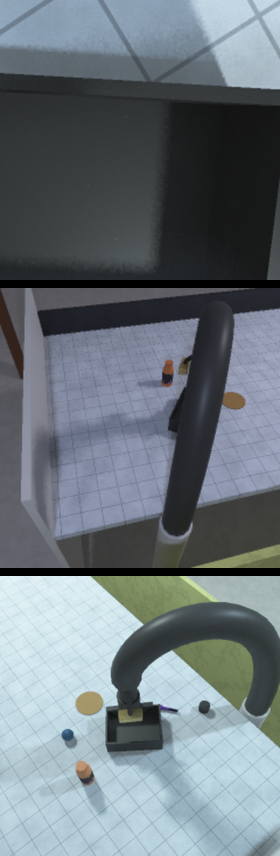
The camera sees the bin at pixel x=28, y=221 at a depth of 19.7 centimeters.
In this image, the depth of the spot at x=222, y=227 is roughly 20.0 centimeters.
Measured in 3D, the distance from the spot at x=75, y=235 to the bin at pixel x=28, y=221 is 2.4 centimeters.
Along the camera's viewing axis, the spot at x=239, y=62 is 21.5 centimeters out.
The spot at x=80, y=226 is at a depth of 20.3 centimeters.
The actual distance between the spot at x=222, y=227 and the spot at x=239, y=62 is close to 7.8 centimeters.
